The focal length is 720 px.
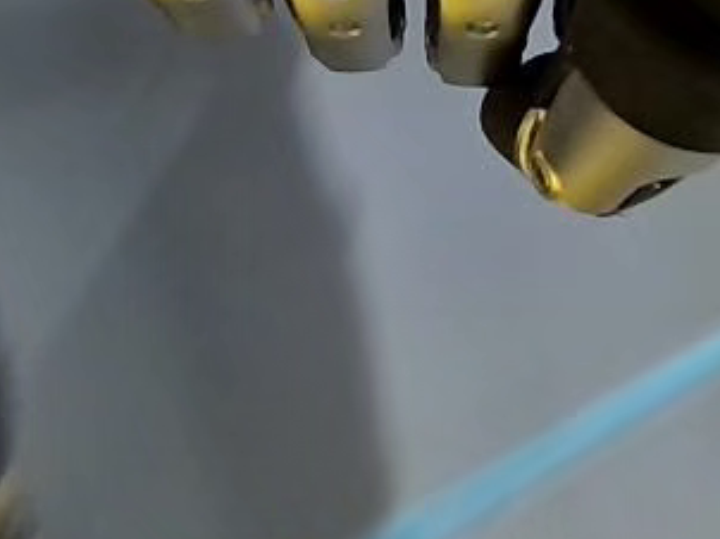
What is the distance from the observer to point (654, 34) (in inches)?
2.40

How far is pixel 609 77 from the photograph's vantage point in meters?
0.078

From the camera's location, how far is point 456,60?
0.121 m

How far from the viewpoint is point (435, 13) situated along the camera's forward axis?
0.114 metres

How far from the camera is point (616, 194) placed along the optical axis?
10.6 cm

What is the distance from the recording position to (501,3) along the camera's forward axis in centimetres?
10.5

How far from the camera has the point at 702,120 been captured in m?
0.074

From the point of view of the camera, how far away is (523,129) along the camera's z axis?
4.53 inches

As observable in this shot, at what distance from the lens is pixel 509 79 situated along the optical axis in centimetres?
12.1
